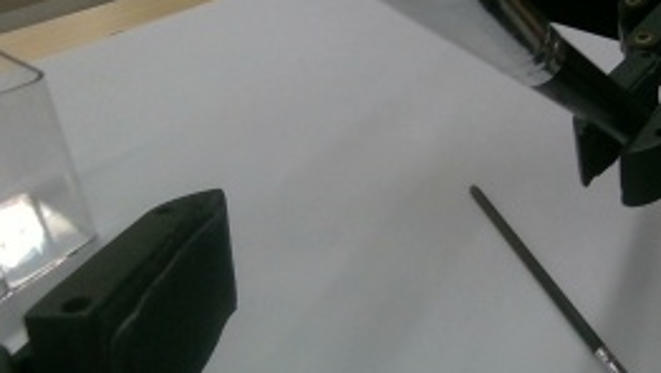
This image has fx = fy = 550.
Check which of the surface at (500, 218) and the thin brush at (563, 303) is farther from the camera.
surface at (500, 218)
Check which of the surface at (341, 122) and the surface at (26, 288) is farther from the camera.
surface at (341, 122)
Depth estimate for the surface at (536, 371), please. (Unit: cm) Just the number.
21.5
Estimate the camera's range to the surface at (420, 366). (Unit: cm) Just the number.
21.9
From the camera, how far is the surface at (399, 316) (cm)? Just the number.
23.8
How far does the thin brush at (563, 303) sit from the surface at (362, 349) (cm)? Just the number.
9.4
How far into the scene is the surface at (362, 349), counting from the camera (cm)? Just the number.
22.5
